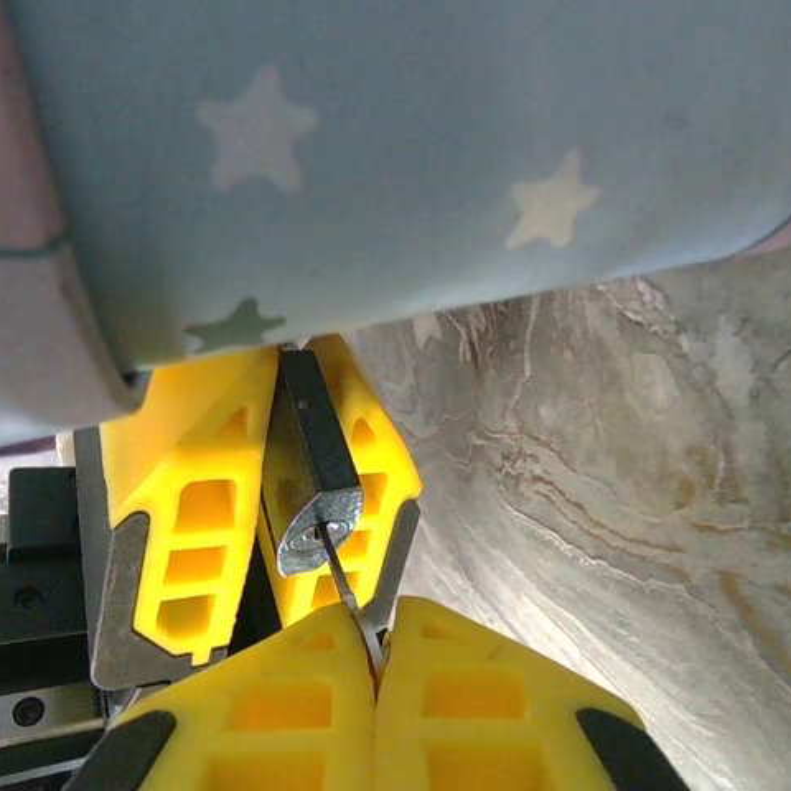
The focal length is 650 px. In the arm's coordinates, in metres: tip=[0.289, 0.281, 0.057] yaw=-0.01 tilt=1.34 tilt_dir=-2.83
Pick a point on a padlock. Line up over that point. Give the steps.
Padlock: pixel (320, 432)
Where the gripper would land: (625, 575)
Error right in the image ≈ -0.029 m
Error up in the image ≈ 0.015 m
Image right, in the arm's axes = (cos(yaw), sin(yaw)) = (cos(-0.01), sin(-0.01)) = (1.000, -0.010)
Image up, in the arm's axes = (-sin(yaw), cos(yaw)) = (0.010, 1.000)
Move = error right × image right + error up × image up = -0.029 × (1.000, -0.010) + 0.015 × (0.010, 1.000) = (-0.029, 0.015) m
New position = tip + move = (0.289, 0.281) + (-0.029, 0.015) = (0.260, 0.296) m
Length of the move = √((-0.029)² + 0.015²) = 0.033 m
Lined up already (within 0.02 m)? 0.033 ≥ 0.02, so no
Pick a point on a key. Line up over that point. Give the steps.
Key: pixel (368, 631)
Where the gripper would land: (625, 575)
Error right in the image ≈ 0.005 m (measured in the arm's xy plane; from this camera angle, the point appears left of the landing spot)
Error up in the image ≈ 0.013 m (measured in the arm's xy plane; from this camera angle, the point appears below the landing spot)
Image right, in the arm's axes = (cos(yaw), sin(yaw)) = (cos(-0.01), sin(-0.01)) = (1.000, -0.010)
Image up, in the arm's axes = (-sin(yaw), cos(yaw)) = (0.010, 1.000)
Move = error right × image right + error up × image up = 0.005 × (1.000, -0.010) + 0.013 × (0.010, 1.000) = (0.005, 0.013) m
New position = tip + move = (0.289, 0.281) + (0.005, 0.013) = (0.294, 0.294) m
Length of the move = √(0.005² + 0.013²) = 0.014 m
Lined up already (within 0.02 m)? 0.014 < 0.02, so yes
